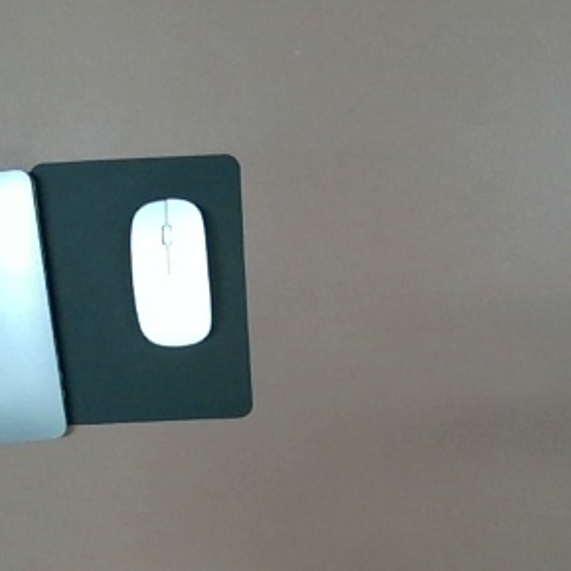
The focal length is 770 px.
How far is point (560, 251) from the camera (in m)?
0.609
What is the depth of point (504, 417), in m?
0.628
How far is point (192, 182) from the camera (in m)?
0.595
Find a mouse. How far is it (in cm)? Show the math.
Pixel: (168, 228)
Opposite edges: (166, 198), (175, 346)
Apparent span = √((175 − 166)² + (346 − 198)²) = 148 px
True span ≈ 11.5 cm
Depth = focal length × true span / apparent span = 770 × 11.5 / 148 = 59.8 cm
